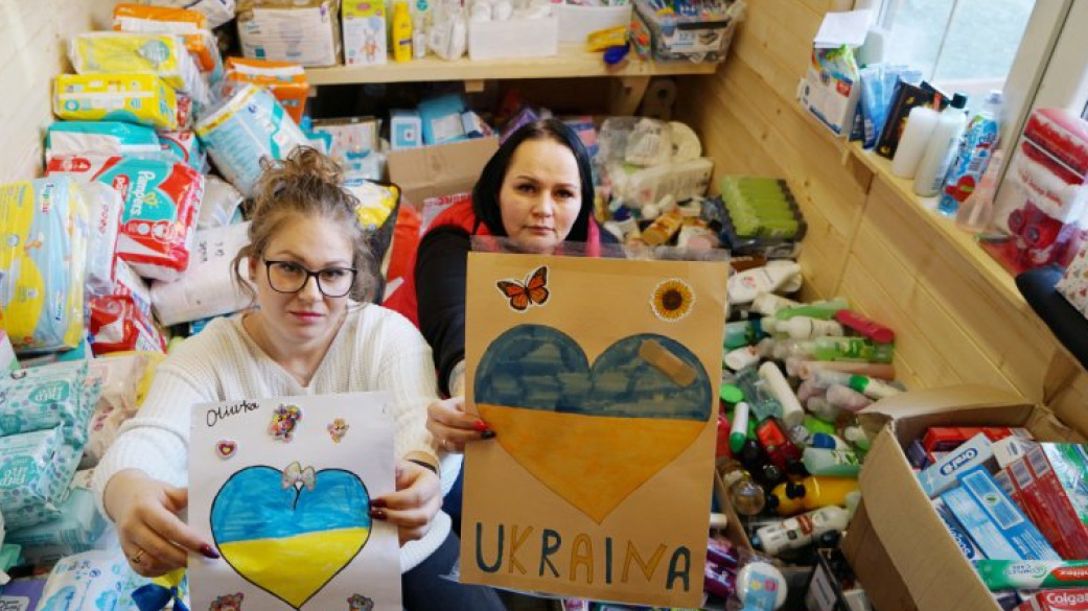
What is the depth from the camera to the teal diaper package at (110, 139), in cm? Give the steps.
Opposite edges: (44, 140), (159, 138)
True span parallel to the image plane ≈ 30.5 cm
Apparent span = √((159 − 44)² + (140 − 138)²) = 115 px
Focal length ≈ 760 px
Depth = focal length × true span ÷ apparent span = 760 × 30.5 ÷ 115 = 201.6 cm
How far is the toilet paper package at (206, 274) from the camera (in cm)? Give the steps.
Opposite edges: (200, 230), (200, 320)
True span parallel to the image plane ≈ 23.0 cm
Apparent span = 320 − 230 = 90 px
Depth = focal length × true span ÷ apparent span = 760 × 23.0 ÷ 90 = 194.2 cm
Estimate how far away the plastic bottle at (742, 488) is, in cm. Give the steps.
Opposite edges: (719, 463), (760, 514)
True span parallel to the image plane ≈ 14.2 cm
Apparent span = √((760 − 719)² + (514 − 463)²) = 65 px
Depth = focal length × true span ÷ apparent span = 760 × 14.2 ÷ 65 = 166.0 cm
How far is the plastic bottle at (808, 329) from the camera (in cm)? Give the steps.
Opposite edges: (763, 327), (842, 327)
True span parallel to the image plane ≈ 20.1 cm
Apparent span = 842 − 763 = 79 px
Depth = focal length × true span ÷ apparent span = 760 × 20.1 ÷ 79 = 193.4 cm
